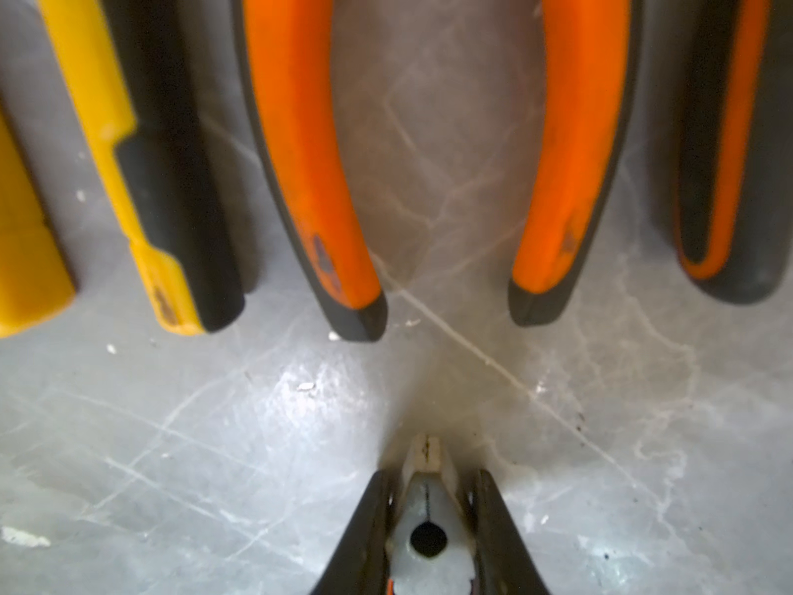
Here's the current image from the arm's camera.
**Question:** Operator check: the orange-handled pliers at 591,31 left or right of TCP?
a: right b: left
**Answer:** a: right

**Question:** What's the z-distance of the orange-handled pliers at 591,31 from the camera?
a: 45 millimetres b: 23 millimetres
**Answer:** a: 45 millimetres

